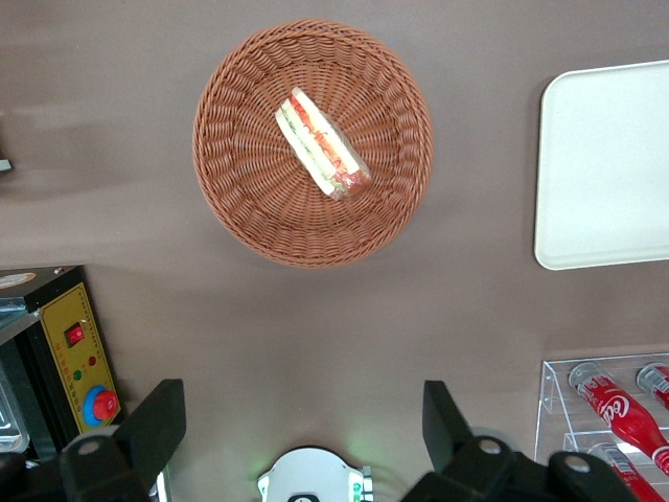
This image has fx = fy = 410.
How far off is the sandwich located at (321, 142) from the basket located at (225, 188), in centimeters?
15.8 cm
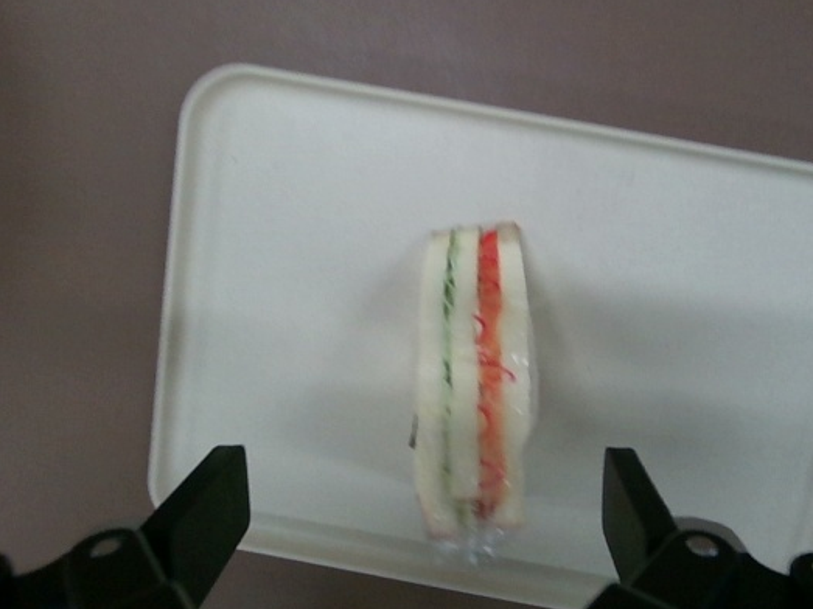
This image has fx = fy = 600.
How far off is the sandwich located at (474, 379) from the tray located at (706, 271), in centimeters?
14.0 cm
